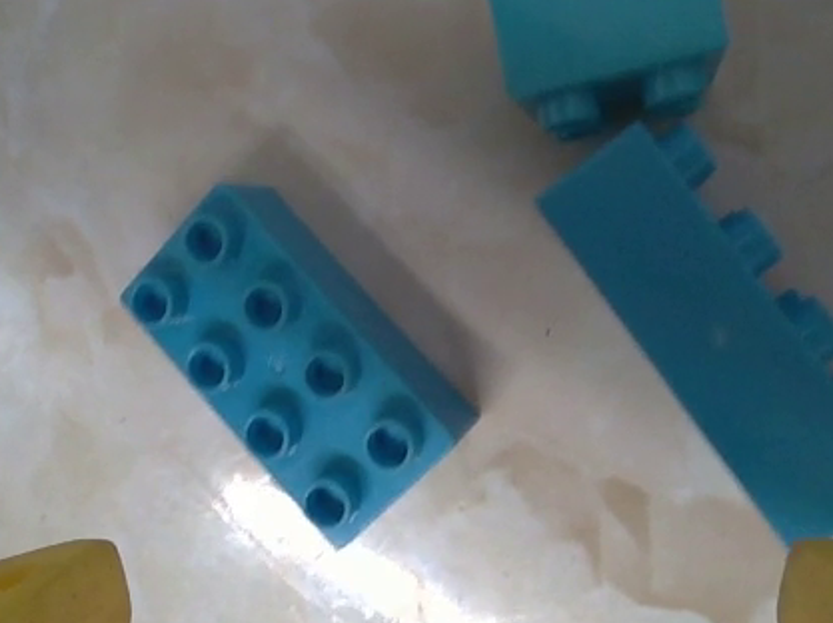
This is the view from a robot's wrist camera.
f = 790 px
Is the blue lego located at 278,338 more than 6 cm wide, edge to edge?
no

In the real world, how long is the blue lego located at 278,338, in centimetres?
6.1

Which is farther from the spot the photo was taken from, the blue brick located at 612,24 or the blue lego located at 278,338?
blue lego

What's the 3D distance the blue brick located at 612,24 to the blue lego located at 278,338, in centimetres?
7.7

